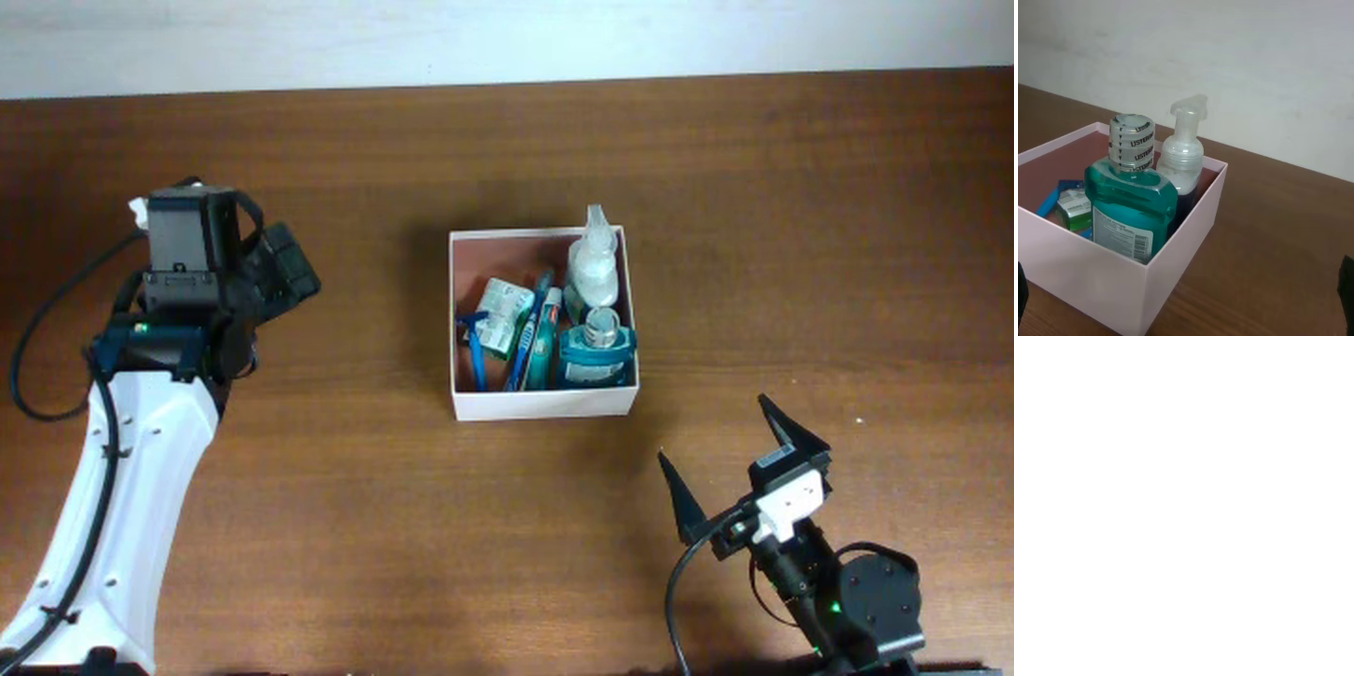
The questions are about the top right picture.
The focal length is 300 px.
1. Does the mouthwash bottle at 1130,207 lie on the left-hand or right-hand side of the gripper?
Left, that's it.
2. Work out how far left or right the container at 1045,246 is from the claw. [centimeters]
10.6cm to the left, roughly.
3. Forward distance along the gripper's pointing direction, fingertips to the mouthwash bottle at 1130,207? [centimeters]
The mouthwash bottle at 1130,207 is 12.0cm ahead.
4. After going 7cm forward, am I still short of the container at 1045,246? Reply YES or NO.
YES
